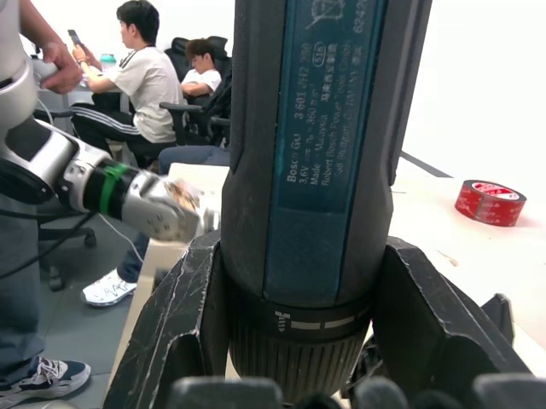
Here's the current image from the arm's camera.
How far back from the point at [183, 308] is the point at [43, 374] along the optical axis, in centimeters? 88.1 cm.
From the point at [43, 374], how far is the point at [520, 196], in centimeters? 125.2 cm.
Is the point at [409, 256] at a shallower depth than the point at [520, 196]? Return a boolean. True
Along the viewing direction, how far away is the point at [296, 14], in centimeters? 5.5 cm.
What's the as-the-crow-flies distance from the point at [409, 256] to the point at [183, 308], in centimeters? 4.8 cm.
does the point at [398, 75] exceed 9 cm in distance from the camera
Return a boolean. False
